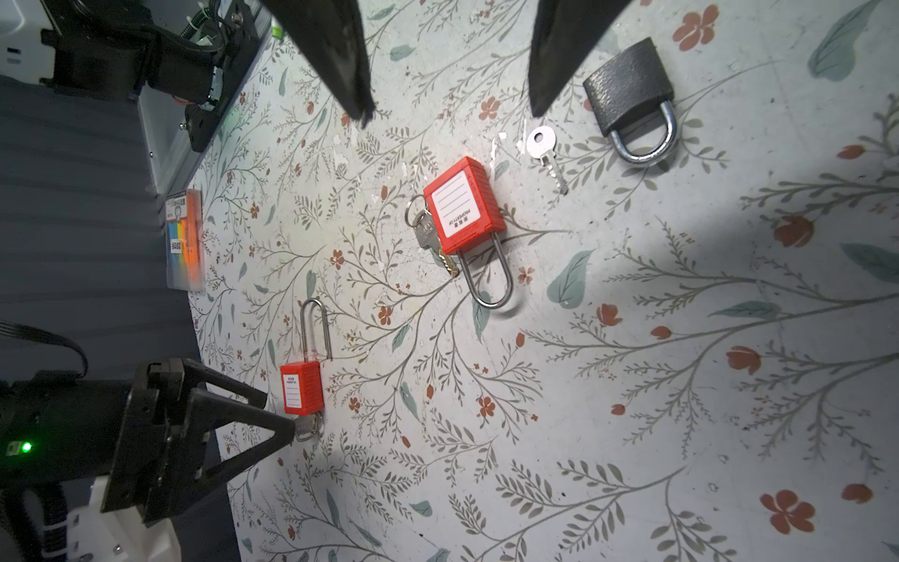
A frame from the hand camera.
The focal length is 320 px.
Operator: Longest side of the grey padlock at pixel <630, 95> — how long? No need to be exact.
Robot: At its longest, the grey padlock at pixel <630, 95> measures roughly 2 in.
